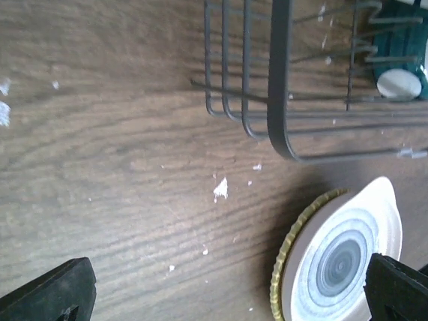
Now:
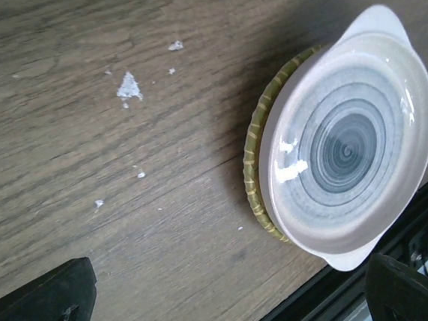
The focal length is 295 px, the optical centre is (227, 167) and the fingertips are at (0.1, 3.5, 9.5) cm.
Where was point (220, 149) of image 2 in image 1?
[258, 244]
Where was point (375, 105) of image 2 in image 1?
[365, 236]
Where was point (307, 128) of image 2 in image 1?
[322, 244]
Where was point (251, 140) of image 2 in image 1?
[287, 245]
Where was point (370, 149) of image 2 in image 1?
[354, 268]
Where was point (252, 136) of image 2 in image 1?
[288, 242]
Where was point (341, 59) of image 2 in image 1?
[354, 203]
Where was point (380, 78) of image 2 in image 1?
[371, 219]
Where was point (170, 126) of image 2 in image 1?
[235, 220]
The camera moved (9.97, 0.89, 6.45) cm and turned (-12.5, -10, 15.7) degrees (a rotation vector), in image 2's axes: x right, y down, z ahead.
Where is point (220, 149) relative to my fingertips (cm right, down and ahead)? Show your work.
Same point in image 1: (258, 244)
Lens distortion: small
With the camera's turn undone = (258, 244) rotated by (12.5, 10, -15.7) degrees = (321, 162)
Disparity in x = 321 − 220 = 101 px
Pixels from centre = 321 − 227 = 94 px
Depth = (focal length × move right − pixels from centre × move ahead) ÷ disparity = (295 × 9.97 − 94 × 6.45) ÷ 101 = (2941.15 − 606.3) ÷ 101 = 2334.85 ÷ 101 = 23.1 cm
Right of the camera = (x − centre x) × depth ÷ focal length = (220 − 227) × 23.1 ÷ 295 = -0.5 cm
Down from the camera = (y − centre y) × depth ÷ focal length = (149 − 167) × 23.1 ÷ 295 = -1.4 cm
From the fingertips = (right, down, depth) − fingertips = (-0.5, -1.4, 23.1) − (0.1, 3.5, 9.5) = (-0.6, -4.9, 13.6) cm
Would closing now pinch that exact spot? no
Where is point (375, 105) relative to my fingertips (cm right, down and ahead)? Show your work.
Same point in image 1: (365, 236)
Lens distortion: small
With the camera's turn undone = (365, 236) rotated by (12.5, 10, -15.7) degrees = (437, 124)
Disparity in x = 437 − 375 = 62 px
Pixels from centre = 437 − 227 = 210 px
Depth = (focal length × move right − pixels from centre × move ahead) ÷ disparity = (295 × 9.97 − 210 × 6.45) ÷ 62 = (2941.15 − 1354.5) ÷ 62 = 1586.65 ÷ 62 = 25.6 cm
Right of the camera ≈ 13.0 cm
Down from the camera ≈ -5.5 cm
From the fingertips = (right, down, depth) − fingertips = (13.0, -5.5, 25.6) − (0.1, 3.5, 9.5) = (12.9, -9.0, 16.1) cm
Would closing now pinch that exact spot? no
